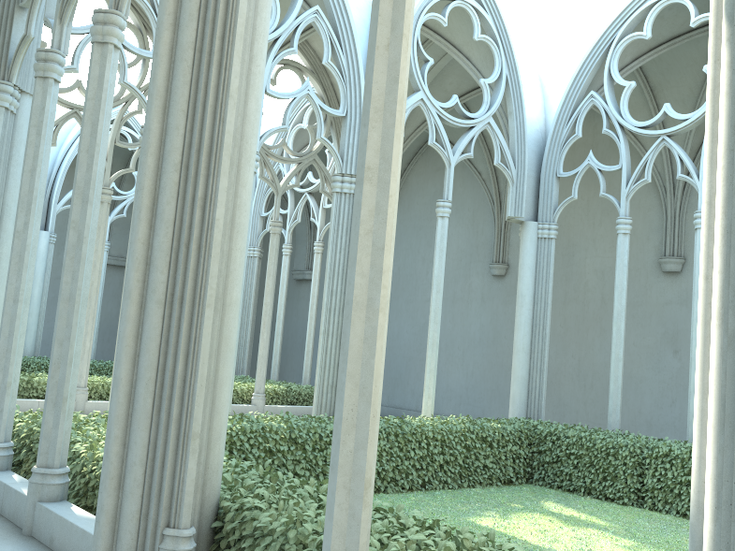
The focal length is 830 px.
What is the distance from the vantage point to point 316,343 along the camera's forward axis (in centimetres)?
2535

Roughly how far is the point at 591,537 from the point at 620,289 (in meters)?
4.73

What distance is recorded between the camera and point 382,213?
3314 mm

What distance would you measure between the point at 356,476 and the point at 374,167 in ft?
3.99

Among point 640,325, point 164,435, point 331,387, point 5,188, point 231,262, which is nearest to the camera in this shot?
point 164,435

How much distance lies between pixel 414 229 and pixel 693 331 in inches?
467

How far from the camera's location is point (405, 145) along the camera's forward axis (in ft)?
57.0

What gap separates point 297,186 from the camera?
16272 millimetres

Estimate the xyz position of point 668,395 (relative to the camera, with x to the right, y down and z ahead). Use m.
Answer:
(5.84, 2.33, 15.98)

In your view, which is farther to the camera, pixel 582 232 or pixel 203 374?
pixel 582 232

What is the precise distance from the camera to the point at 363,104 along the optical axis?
3.39 meters

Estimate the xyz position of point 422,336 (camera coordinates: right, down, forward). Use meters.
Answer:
(1.44, 1.58, 21.66)

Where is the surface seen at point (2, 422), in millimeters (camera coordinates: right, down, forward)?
(-2909, 1170, 6796)

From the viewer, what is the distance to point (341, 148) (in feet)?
36.4

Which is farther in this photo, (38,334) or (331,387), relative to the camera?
(38,334)

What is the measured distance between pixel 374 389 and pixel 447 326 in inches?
704

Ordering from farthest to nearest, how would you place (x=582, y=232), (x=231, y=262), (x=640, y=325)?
1. (x=582, y=232)
2. (x=640, y=325)
3. (x=231, y=262)

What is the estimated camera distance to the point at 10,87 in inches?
322

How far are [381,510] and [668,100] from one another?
13.2 m

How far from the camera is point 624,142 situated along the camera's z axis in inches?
492

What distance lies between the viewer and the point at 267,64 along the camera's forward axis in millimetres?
10293

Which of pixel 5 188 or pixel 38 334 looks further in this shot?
pixel 38 334

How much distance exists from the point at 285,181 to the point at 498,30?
17.1ft
